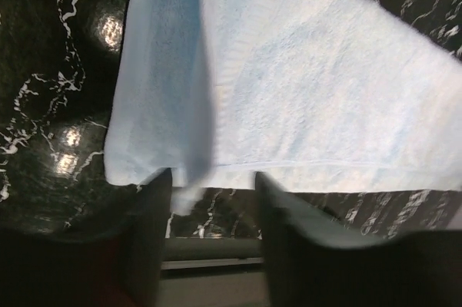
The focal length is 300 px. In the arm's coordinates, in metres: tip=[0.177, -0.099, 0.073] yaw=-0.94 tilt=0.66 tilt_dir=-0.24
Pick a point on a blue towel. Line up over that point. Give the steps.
Blue towel: pixel (259, 65)
Where the gripper would land: (165, 130)
Gap right in the picture ≈ 0.067 m
Gap up in the picture ≈ 0.038 m
Picture right, in the arm's axes = (cos(yaw), sin(yaw)) = (cos(-0.94), sin(-0.94)) = (0.590, -0.808)
Picture up, in the arm's axes = (-sin(yaw), cos(yaw)) = (0.808, 0.590)
Move = gap right * picture right + gap up * picture up = 0.067 * (0.590, -0.808) + 0.038 * (0.808, 0.590) = (0.070, -0.032) m
New position = tip + move = (0.177, -0.099) + (0.070, -0.032) = (0.247, -0.131) m
Length of the move = sqrt(0.070^2 + (-0.032)^2) = 0.077 m
Lined up before moving (within 0.02 m)? 0.077 >= 0.02, so no
